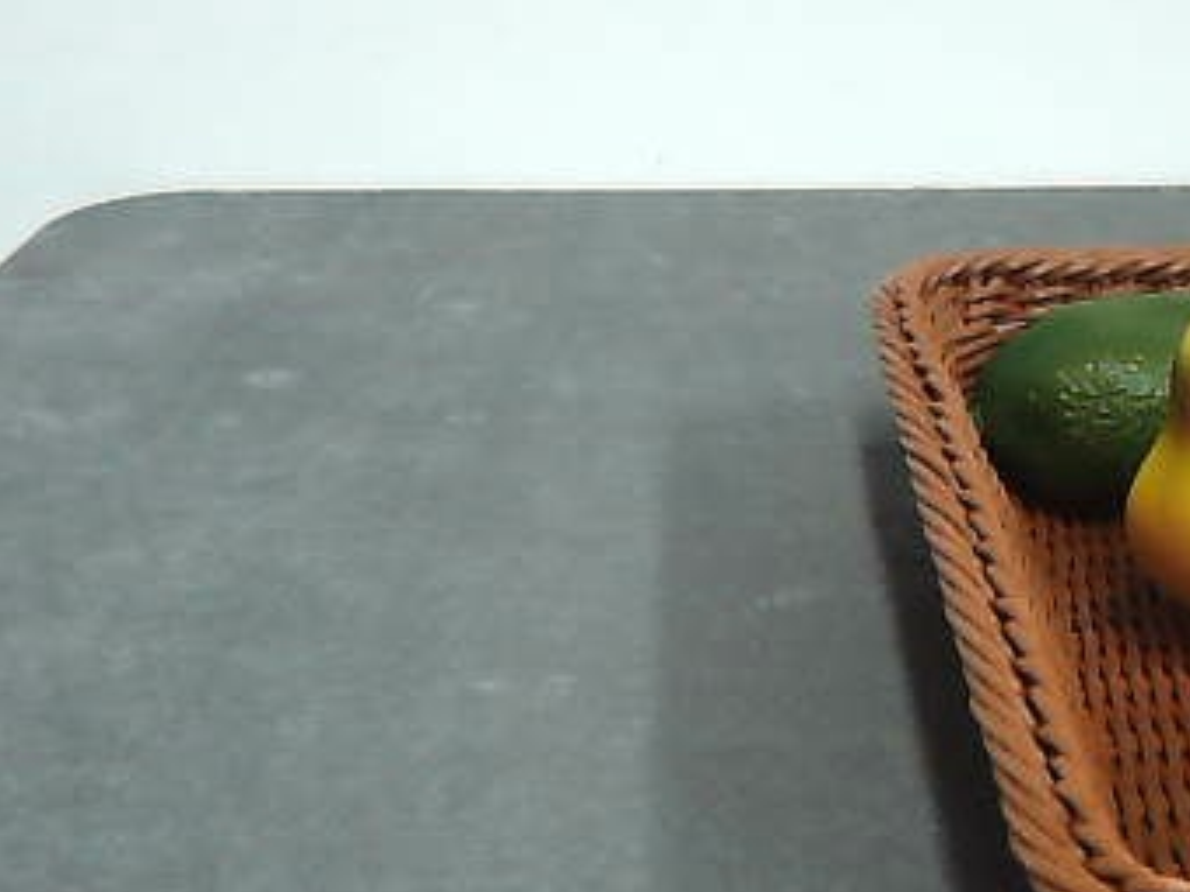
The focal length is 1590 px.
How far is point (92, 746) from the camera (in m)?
0.356
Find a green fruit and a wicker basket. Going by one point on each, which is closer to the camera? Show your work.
Green fruit: at (1072, 397), depth: about 40.0 cm
Wicker basket: at (1149, 729), depth: about 34.3 cm
Compare the depths: 34.3 < 40.0
Closer: wicker basket
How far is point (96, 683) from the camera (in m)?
0.377
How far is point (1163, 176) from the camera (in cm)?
71.9
